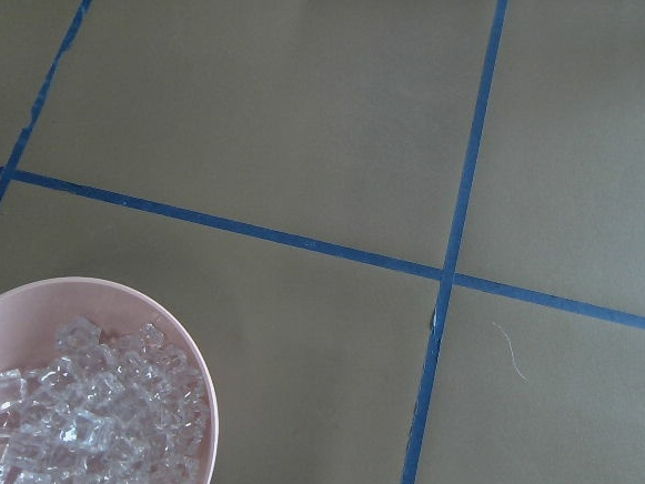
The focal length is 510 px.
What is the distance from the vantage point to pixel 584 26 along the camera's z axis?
0.49 m

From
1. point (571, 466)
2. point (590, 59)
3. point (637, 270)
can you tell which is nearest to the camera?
point (571, 466)

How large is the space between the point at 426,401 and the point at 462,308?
0.266 feet

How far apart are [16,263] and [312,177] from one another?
26.6 cm

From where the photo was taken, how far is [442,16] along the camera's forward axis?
0.50 m

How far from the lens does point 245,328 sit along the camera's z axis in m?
0.43

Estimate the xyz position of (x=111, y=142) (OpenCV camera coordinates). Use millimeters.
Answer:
(-193, -91, 474)

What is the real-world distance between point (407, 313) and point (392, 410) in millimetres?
78

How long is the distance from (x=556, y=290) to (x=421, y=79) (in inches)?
8.93

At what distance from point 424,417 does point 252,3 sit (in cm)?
41.7

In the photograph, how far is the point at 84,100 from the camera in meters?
0.49

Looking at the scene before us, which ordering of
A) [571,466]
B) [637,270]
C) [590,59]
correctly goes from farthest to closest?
1. [590,59]
2. [637,270]
3. [571,466]

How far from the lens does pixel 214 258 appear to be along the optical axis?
44.2 cm

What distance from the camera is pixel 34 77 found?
495 mm

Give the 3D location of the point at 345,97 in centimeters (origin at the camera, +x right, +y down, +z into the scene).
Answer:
(2.2, -13.6, 47.9)

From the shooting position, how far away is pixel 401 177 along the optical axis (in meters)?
0.46

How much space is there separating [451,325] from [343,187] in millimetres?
151

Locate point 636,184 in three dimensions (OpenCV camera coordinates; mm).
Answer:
(279, -51, 448)

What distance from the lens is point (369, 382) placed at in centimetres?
41.1

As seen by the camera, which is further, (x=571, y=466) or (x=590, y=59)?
(x=590, y=59)

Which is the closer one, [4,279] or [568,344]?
[568,344]

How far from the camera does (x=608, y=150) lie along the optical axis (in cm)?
45.7

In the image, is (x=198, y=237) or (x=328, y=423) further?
(x=198, y=237)
